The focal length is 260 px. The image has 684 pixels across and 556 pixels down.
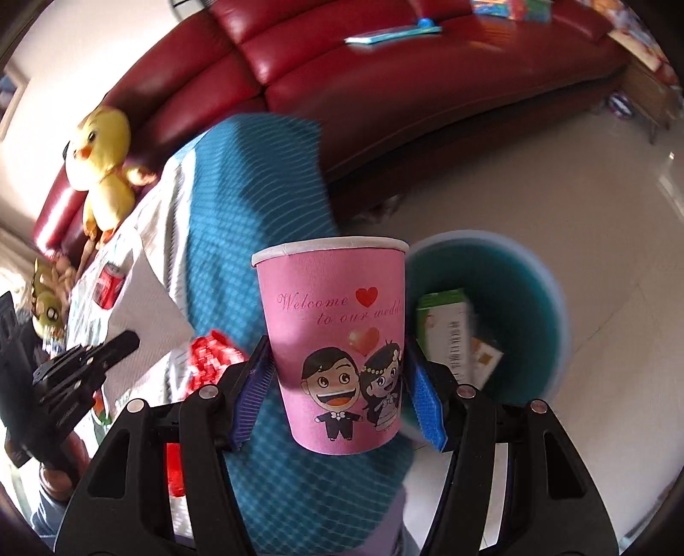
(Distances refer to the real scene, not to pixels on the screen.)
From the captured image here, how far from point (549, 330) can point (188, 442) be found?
0.314 metres

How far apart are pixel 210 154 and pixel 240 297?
12.29 inches

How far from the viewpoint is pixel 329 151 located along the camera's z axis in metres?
0.501

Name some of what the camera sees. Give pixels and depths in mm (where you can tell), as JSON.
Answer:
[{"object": "towel", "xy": [145, 308], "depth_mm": 174}, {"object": "cup", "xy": [338, 325], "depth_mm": 88}, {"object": "yellow plush duck", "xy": [101, 163]}, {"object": "bin", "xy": [535, 308], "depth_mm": 244}]

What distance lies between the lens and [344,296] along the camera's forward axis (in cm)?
8.8

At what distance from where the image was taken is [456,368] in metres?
0.298

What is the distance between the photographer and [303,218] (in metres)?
0.343

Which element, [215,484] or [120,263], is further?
[120,263]

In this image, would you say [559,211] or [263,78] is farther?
[263,78]

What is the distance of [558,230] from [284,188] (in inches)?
31.01

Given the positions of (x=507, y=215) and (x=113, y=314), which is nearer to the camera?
(x=113, y=314)

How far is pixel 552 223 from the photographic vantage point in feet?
1.980

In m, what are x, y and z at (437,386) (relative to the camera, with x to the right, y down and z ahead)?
(0.033, 0.037, 0.078)

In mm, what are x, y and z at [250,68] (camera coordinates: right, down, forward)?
(-329, -779, 721)

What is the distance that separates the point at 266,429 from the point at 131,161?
1.120 metres

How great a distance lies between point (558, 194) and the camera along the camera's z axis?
619mm

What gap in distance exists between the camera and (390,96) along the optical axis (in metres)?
0.474

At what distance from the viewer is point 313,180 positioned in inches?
17.26
